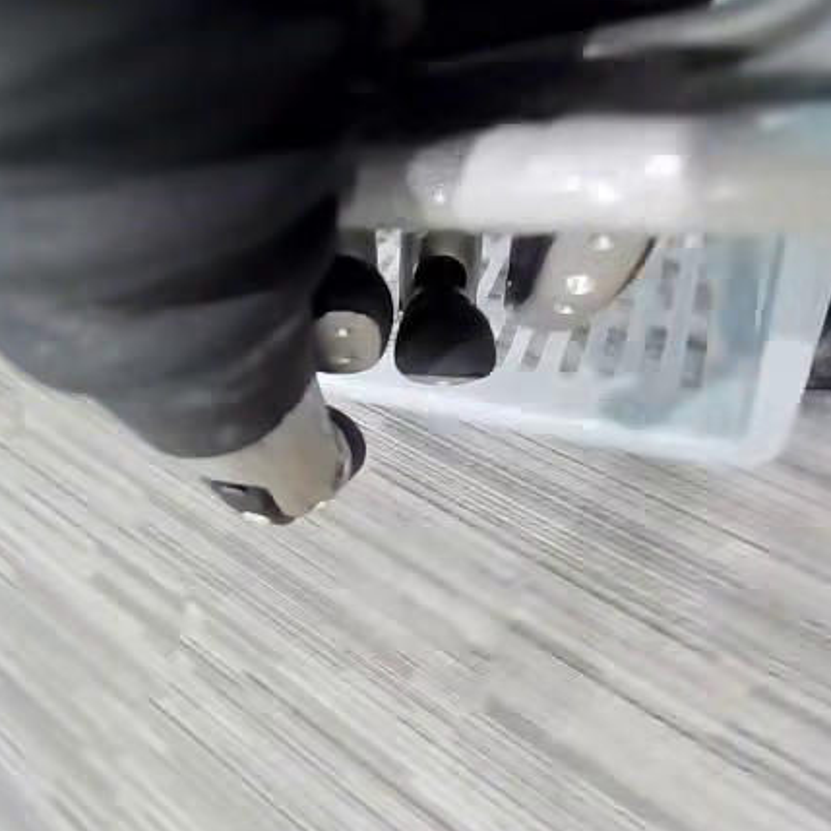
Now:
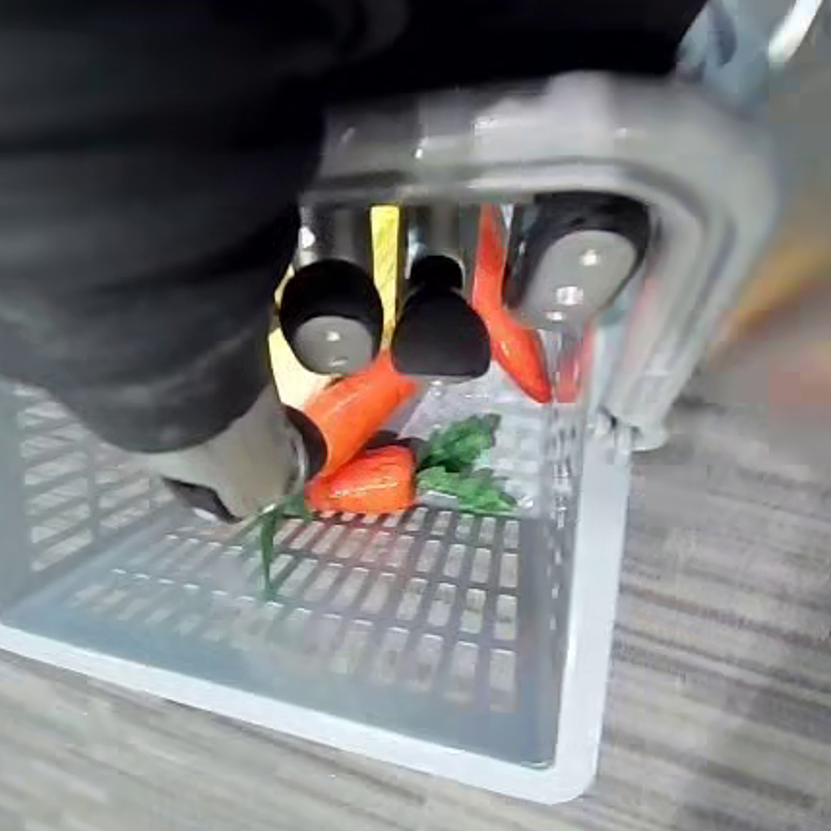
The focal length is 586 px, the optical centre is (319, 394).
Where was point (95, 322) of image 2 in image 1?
on the gripper
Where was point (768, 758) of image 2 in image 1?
out of view
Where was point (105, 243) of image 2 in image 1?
on the gripper
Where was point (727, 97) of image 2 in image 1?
moved
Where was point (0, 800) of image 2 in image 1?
[67, 723]
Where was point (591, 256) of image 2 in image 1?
on the gripper
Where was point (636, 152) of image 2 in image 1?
moved
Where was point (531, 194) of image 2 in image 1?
on the gripper
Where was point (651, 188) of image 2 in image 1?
moved
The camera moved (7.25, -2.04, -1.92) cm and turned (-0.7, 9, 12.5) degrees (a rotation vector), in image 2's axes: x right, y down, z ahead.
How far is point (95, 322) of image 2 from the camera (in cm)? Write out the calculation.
Match in image 1: it moves with the camera, so can't triangulate
Depth by eye ≈ 6.3 cm
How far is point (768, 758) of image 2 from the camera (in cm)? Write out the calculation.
Match in image 1: out of view, so can't triangulate
Depth by eye ≈ 58.6 cm
